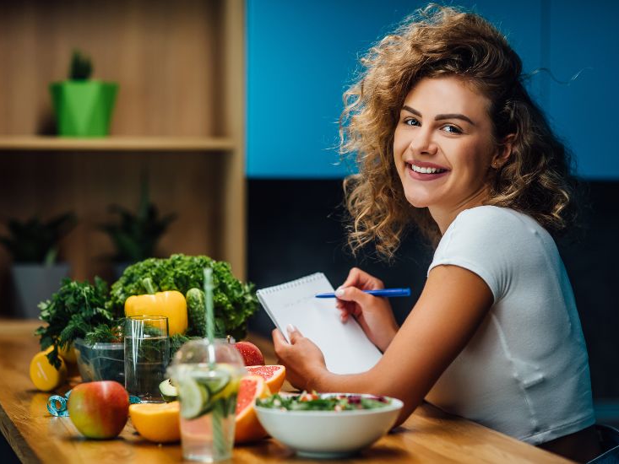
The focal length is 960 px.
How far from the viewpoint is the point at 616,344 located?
138 inches

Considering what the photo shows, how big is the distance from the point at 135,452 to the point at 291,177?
1668mm

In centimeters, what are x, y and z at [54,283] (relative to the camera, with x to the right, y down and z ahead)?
(-78, 16, 292)

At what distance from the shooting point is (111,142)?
9.27 ft

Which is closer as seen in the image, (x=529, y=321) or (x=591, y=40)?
(x=529, y=321)

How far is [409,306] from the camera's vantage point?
345 centimetres

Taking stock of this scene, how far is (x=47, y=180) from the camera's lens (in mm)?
3093

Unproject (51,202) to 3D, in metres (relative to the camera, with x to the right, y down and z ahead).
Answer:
(-0.83, -0.10, 3.09)

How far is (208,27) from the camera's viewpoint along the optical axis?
3.16m

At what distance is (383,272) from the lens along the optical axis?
3406 mm

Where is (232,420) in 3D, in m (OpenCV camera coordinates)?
(-0.09, 0.23, 1.18)

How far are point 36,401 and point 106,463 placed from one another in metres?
0.47

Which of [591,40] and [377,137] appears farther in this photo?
[591,40]

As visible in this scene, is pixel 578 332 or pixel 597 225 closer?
pixel 578 332

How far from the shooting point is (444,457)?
48.8 inches

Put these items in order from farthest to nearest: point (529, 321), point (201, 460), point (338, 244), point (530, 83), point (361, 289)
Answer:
point (338, 244), point (530, 83), point (361, 289), point (529, 321), point (201, 460)

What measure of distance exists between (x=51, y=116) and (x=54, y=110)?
6 cm

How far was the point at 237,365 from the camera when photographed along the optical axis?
45.7 inches

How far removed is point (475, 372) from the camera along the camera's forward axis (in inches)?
60.9

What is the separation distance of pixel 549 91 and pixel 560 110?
7 centimetres

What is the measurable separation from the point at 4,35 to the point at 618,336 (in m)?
2.36

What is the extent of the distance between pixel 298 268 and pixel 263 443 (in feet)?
6.90

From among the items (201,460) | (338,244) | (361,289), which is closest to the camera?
(201,460)
